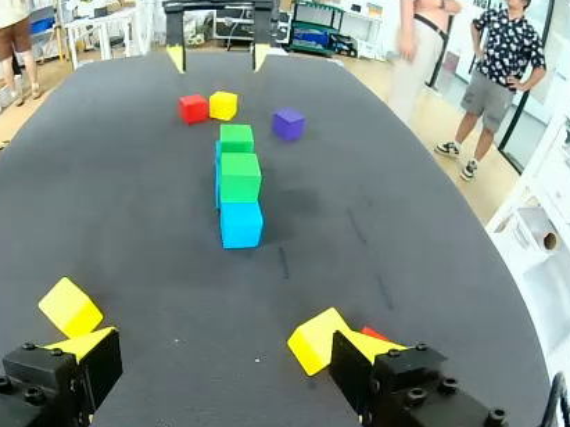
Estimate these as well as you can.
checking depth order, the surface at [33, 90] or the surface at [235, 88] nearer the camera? The surface at [235, 88].
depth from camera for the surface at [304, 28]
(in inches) 133.3 inches.
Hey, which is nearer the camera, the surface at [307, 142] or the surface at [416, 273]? The surface at [416, 273].
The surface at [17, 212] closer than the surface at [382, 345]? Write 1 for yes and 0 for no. 0
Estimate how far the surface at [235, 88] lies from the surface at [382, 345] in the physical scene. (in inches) 19.4 inches.
